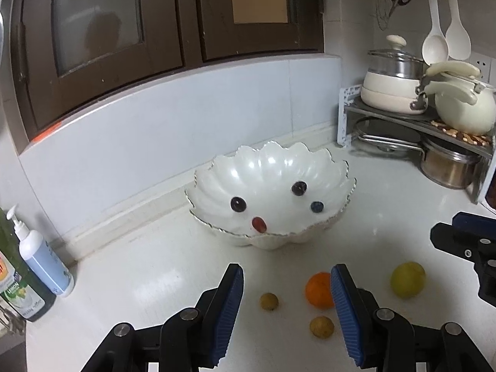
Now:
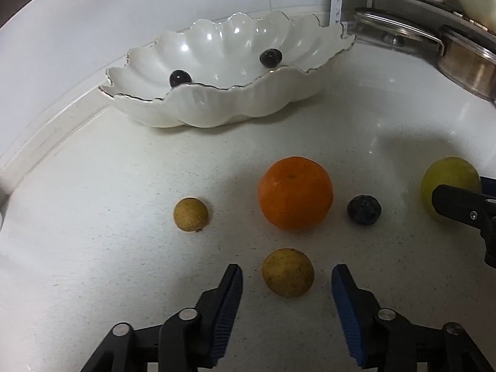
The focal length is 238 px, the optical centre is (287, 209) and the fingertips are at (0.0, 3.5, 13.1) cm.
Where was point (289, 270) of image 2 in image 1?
[323, 325]
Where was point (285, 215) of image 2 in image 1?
[320, 301]
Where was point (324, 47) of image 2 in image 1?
[334, 181]
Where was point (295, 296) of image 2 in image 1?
[326, 337]
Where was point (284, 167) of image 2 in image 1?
[318, 277]
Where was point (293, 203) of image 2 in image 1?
[324, 295]
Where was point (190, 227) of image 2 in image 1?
[269, 308]
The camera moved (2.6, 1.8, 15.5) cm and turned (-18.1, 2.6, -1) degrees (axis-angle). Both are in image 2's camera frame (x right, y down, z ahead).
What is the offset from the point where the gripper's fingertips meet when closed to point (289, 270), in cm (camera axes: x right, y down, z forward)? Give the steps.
In image 1: (323, 325)
Lens distortion: too large to triangulate
Estimated depth ≈ 11.5 cm
Right of the camera = (x − centre x) × depth / focal length = (289 − 287) × 11.5 / 238 = 0.1 cm
Down from the camera = (y − centre y) × depth / focal length = (270 − 209) × 11.5 / 238 = 2.9 cm
Offset = (right, down, depth) − fingertips = (0.1, 2.9, 11.5) − (0.0, 3.5, 13.1) = (0.1, -0.6, -1.6) cm
Between the fingers? yes
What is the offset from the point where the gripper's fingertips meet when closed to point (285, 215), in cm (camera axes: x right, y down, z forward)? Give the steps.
In image 1: (320, 301)
Lens distortion: too large to triangulate
Estimated depth ≈ 13.1 cm
Right of the camera = (x − centre x) × depth / focal length = (285 − 287) × 13.1 / 238 = -0.1 cm
Down from the camera = (y − centre y) × depth / focal length = (215 − 209) × 13.1 / 238 = 0.3 cm
Offset = (right, down, depth) − fingertips = (-0.1, 0.3, 13.1) − (0.0, 3.5, 13.1) = (-0.1, -3.2, 0.0) cm
Between the fingers? no
